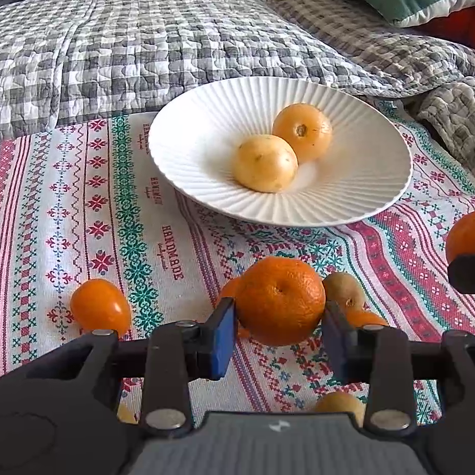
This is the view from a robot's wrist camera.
Question: Hey, how wide's the orange fruit near (x=280, y=294) (cm)? Round it. Number only.
Answer: 3

Question: nearer the camera? the orange fruit near (x=280, y=294) or the yellow fruit near (x=265, y=165)
Answer: orange fruit

Question: open gripper how much for the yellow fruit near (x=265, y=165) (cm)? Round it. Number only.
Answer: 5

Question: Out of the white ribbed plate and the kiwi near (x=342, y=287), which is closer in?
Answer: kiwi

Question: How far would I have to move to get from the yellow fruit near (x=265, y=165) to the orange fruit near (x=280, y=294) in a straight line (cm)? Round it. Number only.
Answer: 15

